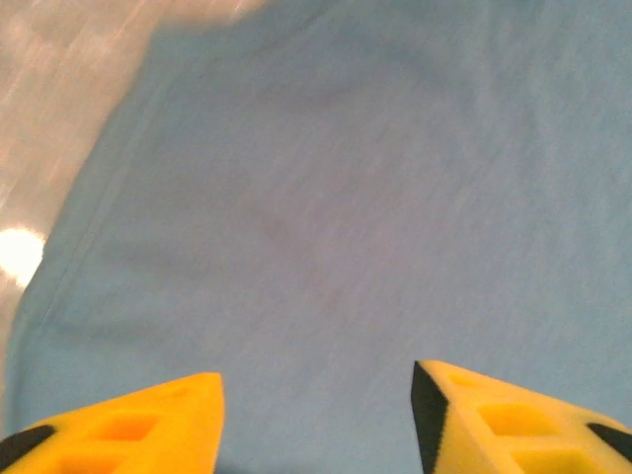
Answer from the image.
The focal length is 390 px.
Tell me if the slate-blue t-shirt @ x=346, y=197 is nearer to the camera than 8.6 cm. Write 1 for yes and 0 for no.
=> 0
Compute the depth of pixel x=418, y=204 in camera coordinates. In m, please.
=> Roughly 0.221 m.
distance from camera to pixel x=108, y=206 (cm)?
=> About 18.8 cm from the camera.
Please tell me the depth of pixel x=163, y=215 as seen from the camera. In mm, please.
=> About 195 mm from the camera.
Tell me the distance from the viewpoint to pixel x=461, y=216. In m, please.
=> Close to 0.229 m.
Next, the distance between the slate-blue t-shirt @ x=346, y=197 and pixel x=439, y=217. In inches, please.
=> Looks like 2.3 in.
